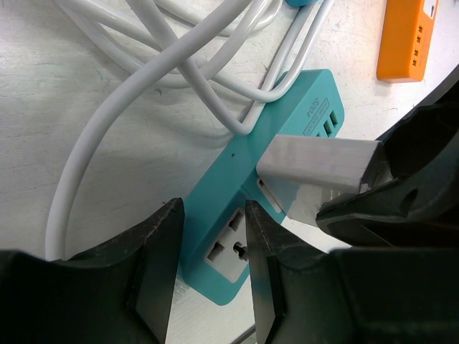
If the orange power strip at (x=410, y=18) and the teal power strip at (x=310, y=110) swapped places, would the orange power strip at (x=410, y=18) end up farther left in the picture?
yes
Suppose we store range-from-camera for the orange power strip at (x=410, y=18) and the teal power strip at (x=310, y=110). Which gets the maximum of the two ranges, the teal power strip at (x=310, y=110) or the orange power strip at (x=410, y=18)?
the orange power strip
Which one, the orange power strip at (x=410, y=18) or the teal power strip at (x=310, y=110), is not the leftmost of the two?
the orange power strip
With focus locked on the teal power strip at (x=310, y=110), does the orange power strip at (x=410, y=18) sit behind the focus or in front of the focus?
behind the focus
